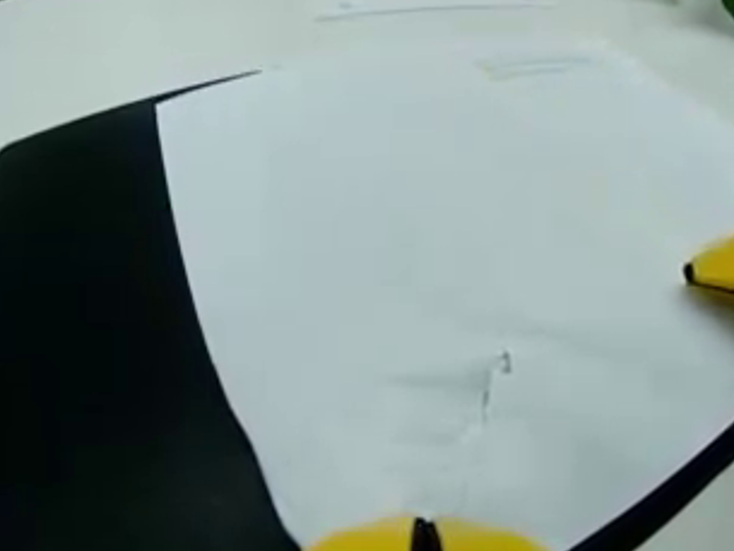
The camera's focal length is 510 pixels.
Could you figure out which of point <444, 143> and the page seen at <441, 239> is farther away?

Point <444, 143>

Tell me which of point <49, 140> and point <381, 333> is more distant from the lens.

Point <49, 140>

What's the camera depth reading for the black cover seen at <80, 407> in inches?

5.6 inches

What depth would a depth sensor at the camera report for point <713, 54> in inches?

18.5 inches

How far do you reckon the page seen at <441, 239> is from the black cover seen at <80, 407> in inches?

5.7 inches

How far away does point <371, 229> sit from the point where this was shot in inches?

7.8 inches

